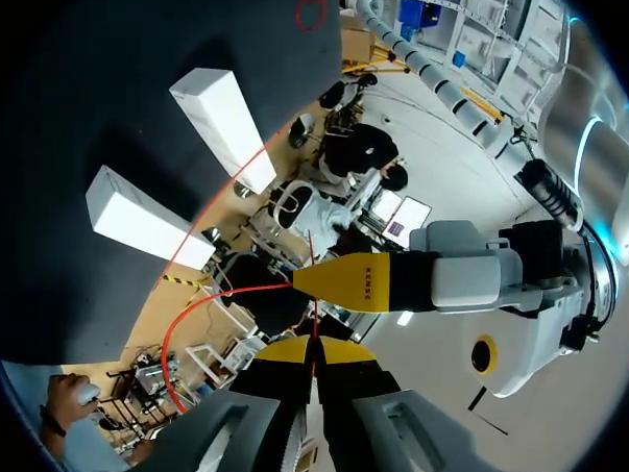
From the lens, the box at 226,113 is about 0.9 feet away.
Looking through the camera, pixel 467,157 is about 6.8 feet away.
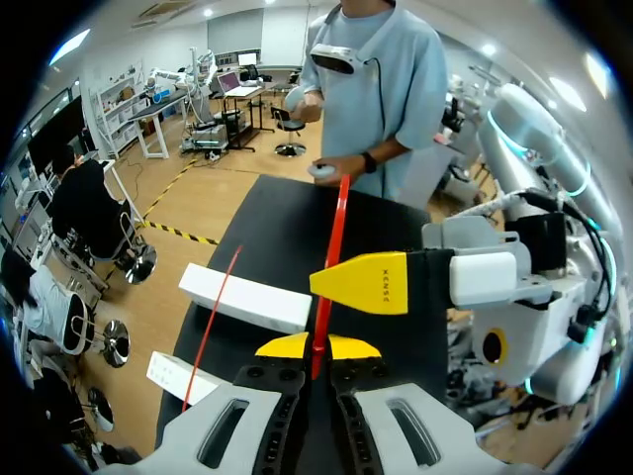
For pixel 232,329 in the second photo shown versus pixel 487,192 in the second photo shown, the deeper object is pixel 487,192 in the second photo shown.
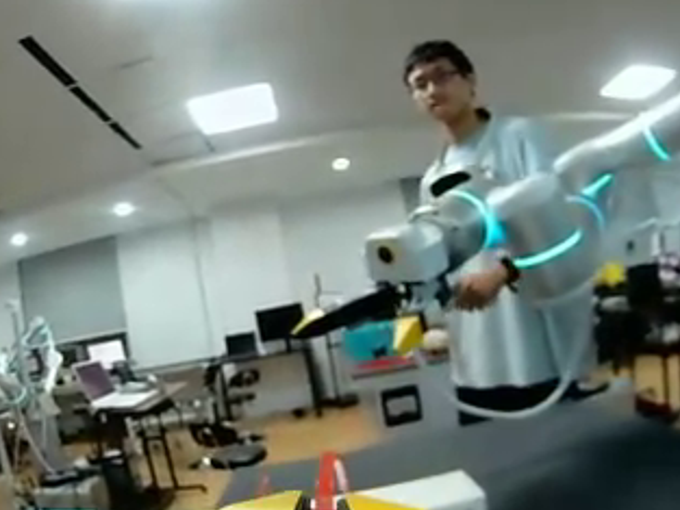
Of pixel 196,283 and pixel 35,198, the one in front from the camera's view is pixel 35,198.
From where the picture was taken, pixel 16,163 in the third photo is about 9.4 feet away.
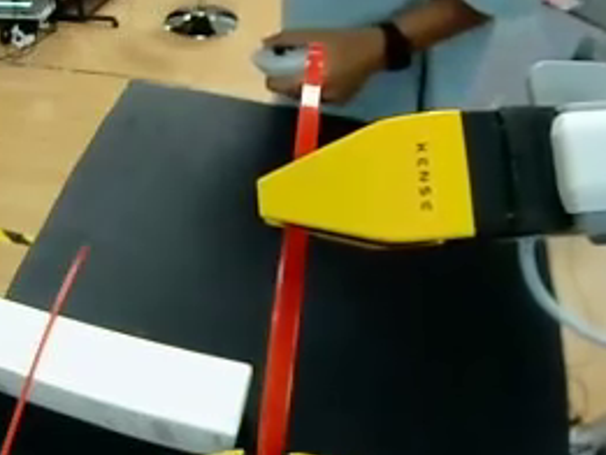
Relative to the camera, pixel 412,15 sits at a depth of 1.9 feet.
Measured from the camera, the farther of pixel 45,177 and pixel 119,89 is pixel 119,89.
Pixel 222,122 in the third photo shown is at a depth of 10.9 feet.
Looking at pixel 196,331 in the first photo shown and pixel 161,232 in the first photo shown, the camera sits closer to pixel 161,232 in the first photo shown.
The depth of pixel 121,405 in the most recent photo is 1.1 feet.
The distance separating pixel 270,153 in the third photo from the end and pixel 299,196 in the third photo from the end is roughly 6.2 feet.
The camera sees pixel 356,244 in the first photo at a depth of 4.5 feet.
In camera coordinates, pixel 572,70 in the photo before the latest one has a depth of 11.3 feet.
